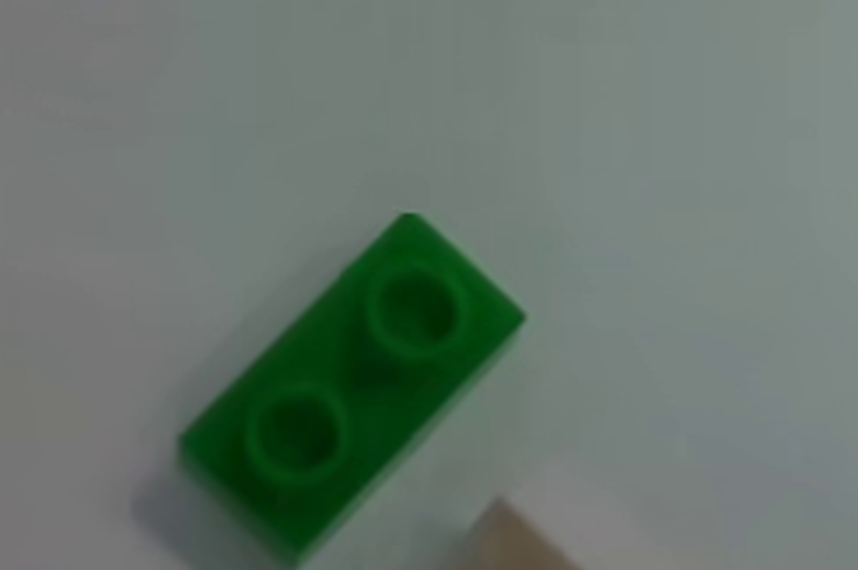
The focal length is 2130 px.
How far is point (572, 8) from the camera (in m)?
0.21
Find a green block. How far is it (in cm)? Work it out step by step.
Location: (411, 323)
Edge pixels: (232, 505), (470, 268)
Size in the image = √((470 - 232)² + (505 - 268)²) = 336 px
Real size ≈ 3.0 cm
Depth = focal length · real size / size in the image = 2130 · 3.0 / 336 = 19.0 cm
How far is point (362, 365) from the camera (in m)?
0.19
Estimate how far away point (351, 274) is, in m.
0.19
